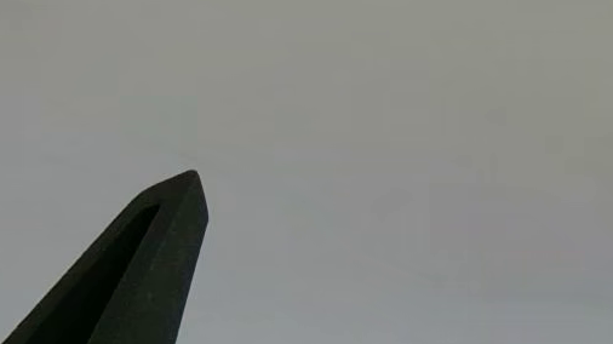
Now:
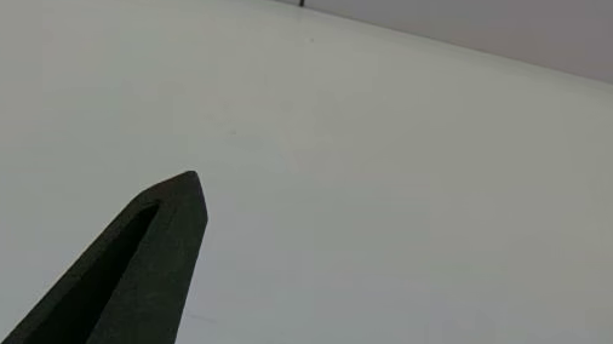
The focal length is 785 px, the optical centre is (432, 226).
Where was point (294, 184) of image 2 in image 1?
[307, 14]
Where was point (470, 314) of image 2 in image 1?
[488, 173]
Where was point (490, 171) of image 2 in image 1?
[523, 12]
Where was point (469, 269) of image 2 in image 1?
[491, 123]
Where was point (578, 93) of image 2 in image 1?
out of view
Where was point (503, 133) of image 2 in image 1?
out of view
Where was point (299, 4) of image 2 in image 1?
out of view
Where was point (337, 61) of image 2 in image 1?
out of view
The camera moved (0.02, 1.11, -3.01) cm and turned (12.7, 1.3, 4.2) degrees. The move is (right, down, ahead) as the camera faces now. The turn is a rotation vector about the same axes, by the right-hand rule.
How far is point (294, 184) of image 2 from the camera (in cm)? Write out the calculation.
Match in image 1: (307, 14)
Lens distortion: small
Corrected for the turn = (307, 14) rotated by (-12.7, -1.3, -4.2) degrees = (284, 202)
Shift in y = 202 − 184 = 18 px
Pixels from centre = 202 − 226 = -24 px
Depth = (focal length × move down − pixels from centre × move ahead) / shift = (785 × 1.11 − (-24) × (-3.01)) / 18 = (871.35 − 72.24) / 18 = 799.11 / 18 = 44.4 cm
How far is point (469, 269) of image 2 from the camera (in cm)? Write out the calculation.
Match in image 1: (491, 123)
Lens distortion: small
Corrected for the turn = (491, 123) rotated by (-12.7, -1.3, -4.2) degrees = (472, 294)
Shift in y = 294 − 269 = 25 px
Pixels from centre = 294 − 226 = 68 px
Depth = (focal length × move down − pixels from centre × move ahead) / shift = (785 × 1.11 − 68 × (-3.01)) / 25 = (871.35 − (-204.68)) / 25 = 1076.03 / 25 = 43.0 cm
